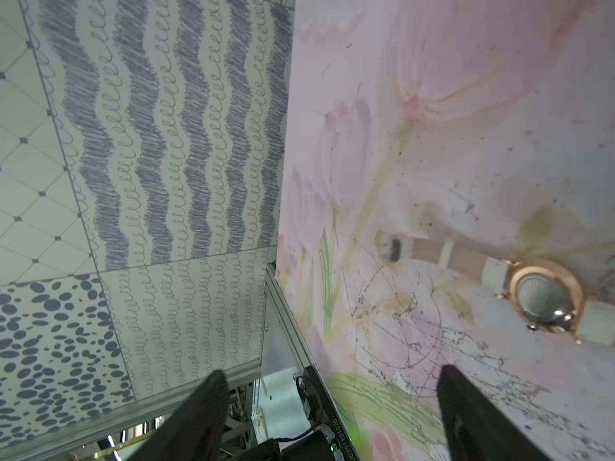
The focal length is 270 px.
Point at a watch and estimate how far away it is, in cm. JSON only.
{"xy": [544, 291], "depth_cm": 12.7}
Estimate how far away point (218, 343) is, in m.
0.58
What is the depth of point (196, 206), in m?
0.41
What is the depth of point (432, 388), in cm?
19.5
